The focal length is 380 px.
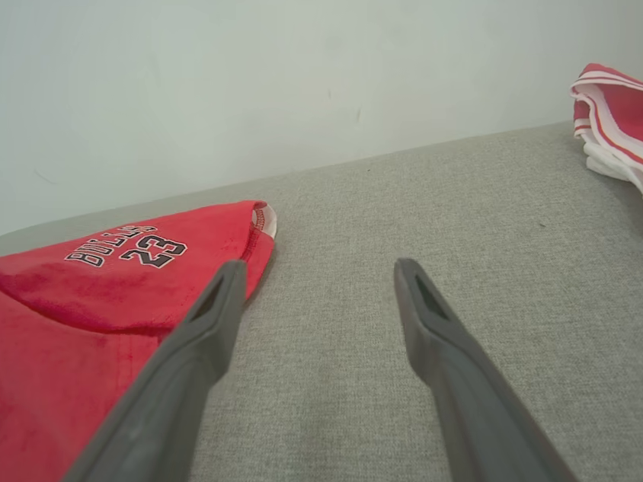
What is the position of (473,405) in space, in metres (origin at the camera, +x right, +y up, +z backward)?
(0.027, -0.029, -0.067)

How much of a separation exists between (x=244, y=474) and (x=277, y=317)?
0.252 ft

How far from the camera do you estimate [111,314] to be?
7.60 inches

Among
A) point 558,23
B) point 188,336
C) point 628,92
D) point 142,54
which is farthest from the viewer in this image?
point 142,54

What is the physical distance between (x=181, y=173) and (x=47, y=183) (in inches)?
10.14

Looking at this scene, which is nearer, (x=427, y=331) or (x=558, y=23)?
(x=427, y=331)

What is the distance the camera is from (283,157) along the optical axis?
552 mm

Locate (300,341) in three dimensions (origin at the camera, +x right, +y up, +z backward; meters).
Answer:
(-0.010, -0.050, -0.189)

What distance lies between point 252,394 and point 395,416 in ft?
0.215

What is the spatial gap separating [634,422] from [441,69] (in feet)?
1.402

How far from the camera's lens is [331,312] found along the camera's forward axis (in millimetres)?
199

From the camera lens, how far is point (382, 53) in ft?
1.472

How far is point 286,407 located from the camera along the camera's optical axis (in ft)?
0.539

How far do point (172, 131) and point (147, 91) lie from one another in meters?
0.062

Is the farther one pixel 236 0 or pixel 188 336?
pixel 236 0

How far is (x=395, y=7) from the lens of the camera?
41.8cm

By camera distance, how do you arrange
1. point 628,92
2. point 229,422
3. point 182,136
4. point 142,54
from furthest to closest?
point 182,136 → point 142,54 → point 628,92 → point 229,422

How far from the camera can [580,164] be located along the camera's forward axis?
0.831ft

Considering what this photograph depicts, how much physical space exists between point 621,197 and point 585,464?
16.2 centimetres

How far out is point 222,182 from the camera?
59.3cm

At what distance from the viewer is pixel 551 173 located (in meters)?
0.251

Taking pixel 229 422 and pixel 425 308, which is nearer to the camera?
pixel 425 308

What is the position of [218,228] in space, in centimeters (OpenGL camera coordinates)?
(-6.7, 0.8, -24.6)
